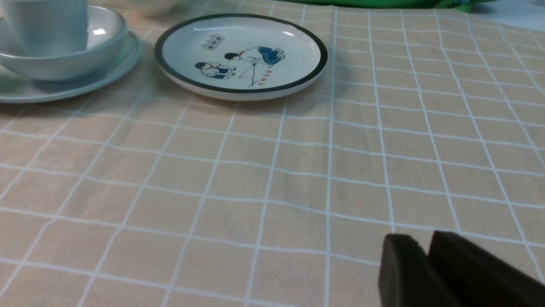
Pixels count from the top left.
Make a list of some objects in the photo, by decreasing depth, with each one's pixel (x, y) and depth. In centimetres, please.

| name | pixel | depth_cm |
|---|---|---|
| white plate | [239, 57] | 45.6 |
| white bowl | [107, 30] | 41.5 |
| white plate | [14, 88] | 37.5 |
| white cup | [43, 28] | 34.4 |

